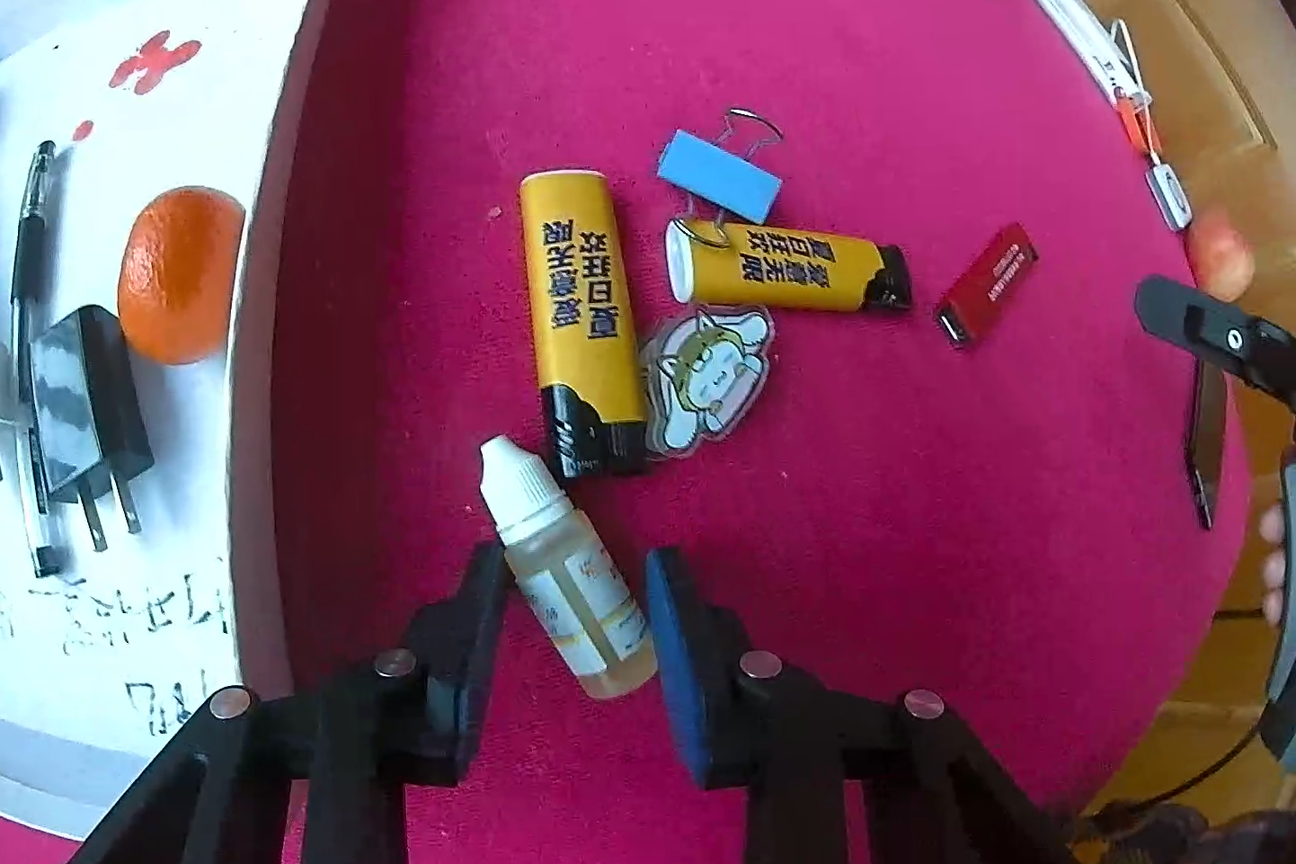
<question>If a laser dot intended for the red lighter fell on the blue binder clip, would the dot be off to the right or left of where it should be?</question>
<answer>left</answer>
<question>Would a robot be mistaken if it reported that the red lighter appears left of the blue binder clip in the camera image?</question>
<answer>yes</answer>
